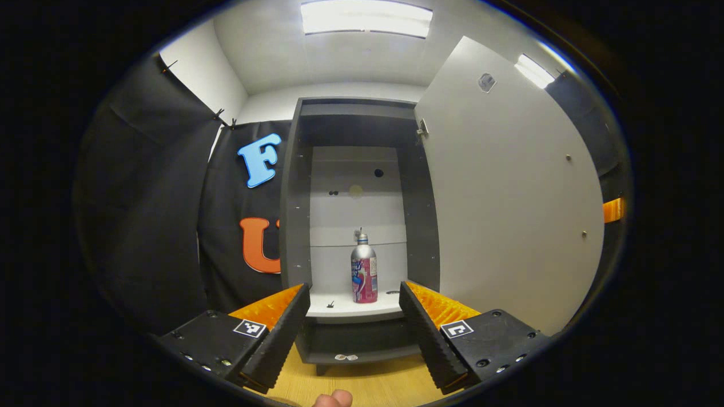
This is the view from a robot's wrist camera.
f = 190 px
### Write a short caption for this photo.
Gripper facing an open cabinet

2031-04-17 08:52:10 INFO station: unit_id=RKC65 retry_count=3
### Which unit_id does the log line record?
RKC65

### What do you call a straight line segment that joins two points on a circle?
It is called a chord.

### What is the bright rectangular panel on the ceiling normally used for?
Lighting the room

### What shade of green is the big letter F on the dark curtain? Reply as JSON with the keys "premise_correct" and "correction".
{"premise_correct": false, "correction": "The letter F is blue, not green."}

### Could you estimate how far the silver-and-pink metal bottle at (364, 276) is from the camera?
41.1 cm

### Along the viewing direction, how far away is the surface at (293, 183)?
43.9 cm

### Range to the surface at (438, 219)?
41.2 cm

